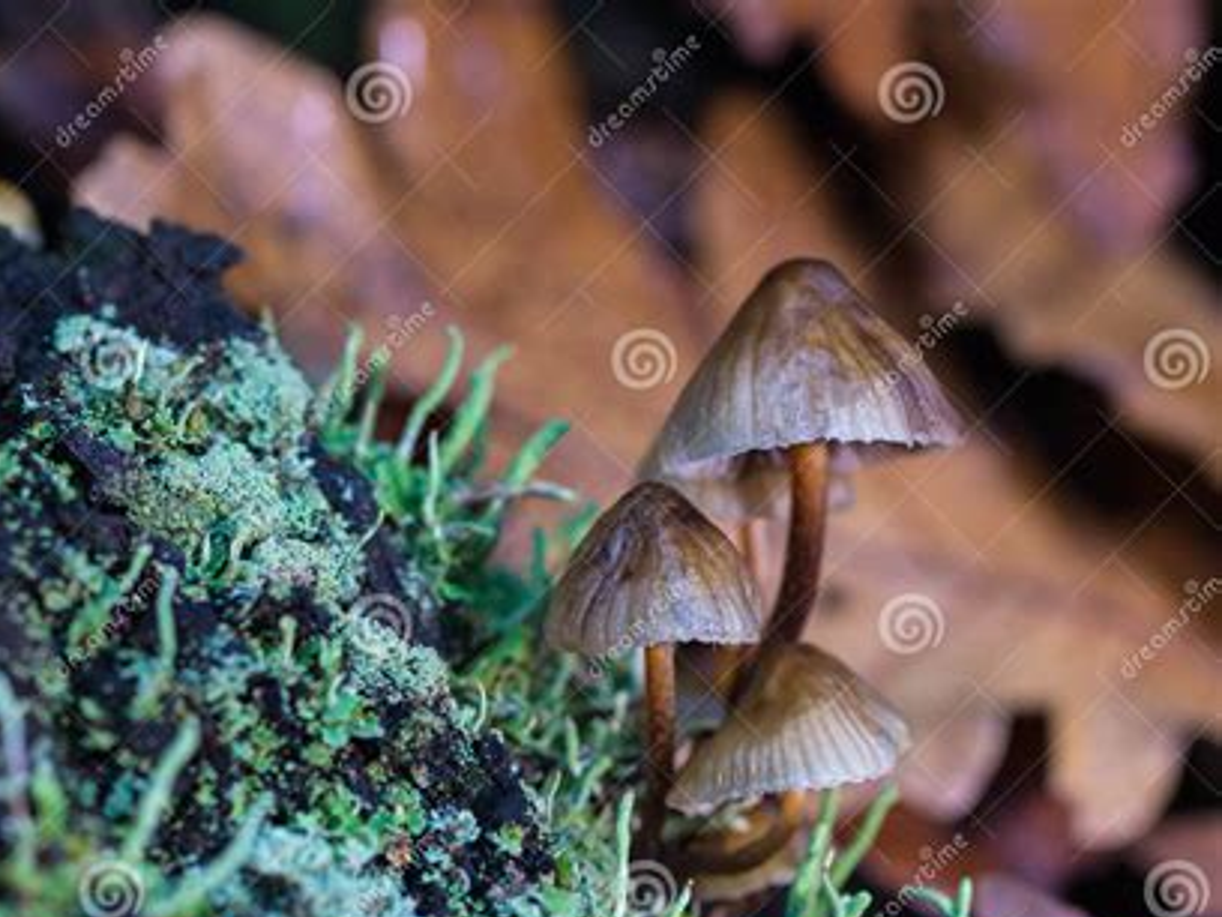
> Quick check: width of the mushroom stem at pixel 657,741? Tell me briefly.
0.002 m or so.
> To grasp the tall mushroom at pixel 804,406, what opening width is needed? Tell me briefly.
Best guess: 0.017 m.
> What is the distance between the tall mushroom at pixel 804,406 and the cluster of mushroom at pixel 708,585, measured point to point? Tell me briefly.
~0.013 m
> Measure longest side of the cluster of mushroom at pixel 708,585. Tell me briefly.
Maybe 0.040 m.
